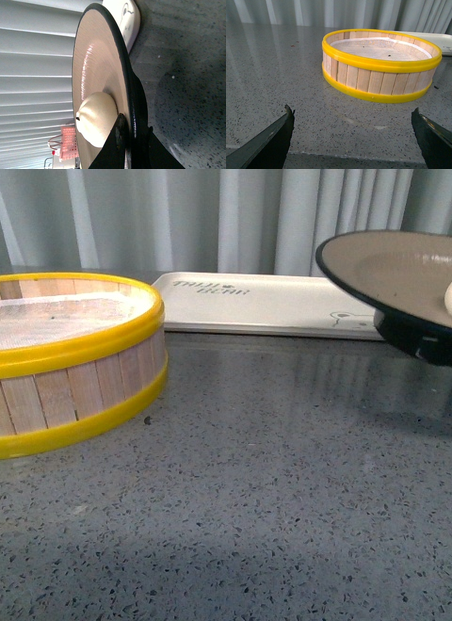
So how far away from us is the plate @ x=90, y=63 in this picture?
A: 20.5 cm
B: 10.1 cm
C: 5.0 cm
A
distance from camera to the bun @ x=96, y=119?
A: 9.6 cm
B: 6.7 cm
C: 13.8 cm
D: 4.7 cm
C
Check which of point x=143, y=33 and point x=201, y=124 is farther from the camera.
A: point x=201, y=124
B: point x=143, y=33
B
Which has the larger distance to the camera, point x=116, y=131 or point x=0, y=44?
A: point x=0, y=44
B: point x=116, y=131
A
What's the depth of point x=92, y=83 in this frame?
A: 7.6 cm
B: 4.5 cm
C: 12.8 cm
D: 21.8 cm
D
